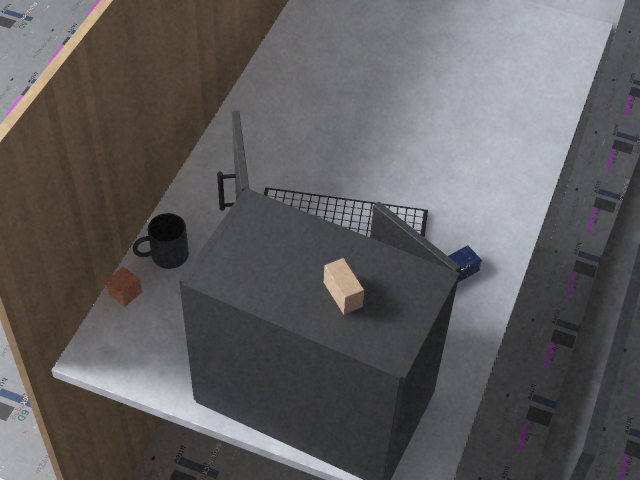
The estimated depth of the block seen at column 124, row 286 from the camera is 2.22 m.
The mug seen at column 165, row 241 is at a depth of 2.34 m.
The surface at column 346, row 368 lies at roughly 1.76 m from the camera.
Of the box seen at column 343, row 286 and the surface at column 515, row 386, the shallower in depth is the box seen at column 343, row 286.
